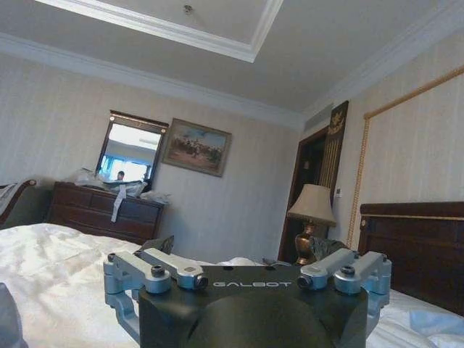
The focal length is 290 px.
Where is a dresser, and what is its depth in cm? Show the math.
Pixel: (102, 210)
Edges: (51, 200), (158, 226)
Size in the image = √((158 − 51)² + (226 − 200)²) = 110 px
Physical size ≈ 115.3 cm
Depth = focal length × physical size / size in the image = 290 × 115.3 / 110 = 304.0 cm
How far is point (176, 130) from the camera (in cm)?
374.9
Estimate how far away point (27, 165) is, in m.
3.42
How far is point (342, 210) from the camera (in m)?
2.49
